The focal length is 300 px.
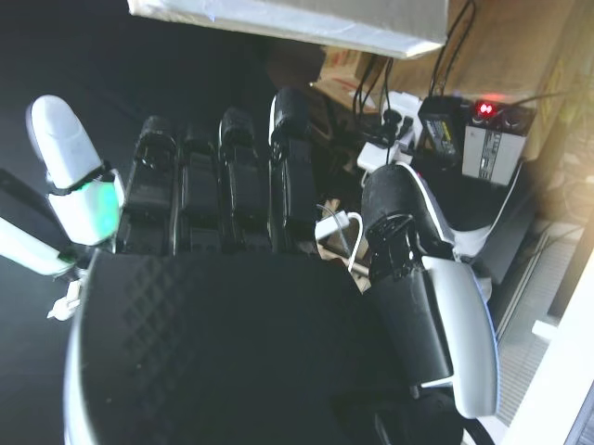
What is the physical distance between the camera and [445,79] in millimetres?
511

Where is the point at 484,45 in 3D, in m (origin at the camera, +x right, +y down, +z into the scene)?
(0.321, -0.330, 0.480)

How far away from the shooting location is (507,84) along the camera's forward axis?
454mm

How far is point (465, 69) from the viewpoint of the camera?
1.628 feet

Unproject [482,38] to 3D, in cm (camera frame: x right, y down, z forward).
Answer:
(31.9, -34.6, 48.4)

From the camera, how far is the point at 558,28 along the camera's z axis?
1.384ft

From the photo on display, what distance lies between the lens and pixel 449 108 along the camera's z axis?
509mm

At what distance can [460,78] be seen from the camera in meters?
0.50

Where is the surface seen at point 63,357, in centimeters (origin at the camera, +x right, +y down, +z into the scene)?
(-42.4, 21.6, 51.0)

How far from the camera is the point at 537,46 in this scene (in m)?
0.43

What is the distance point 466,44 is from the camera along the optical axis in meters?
0.50

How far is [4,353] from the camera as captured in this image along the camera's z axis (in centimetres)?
44.1
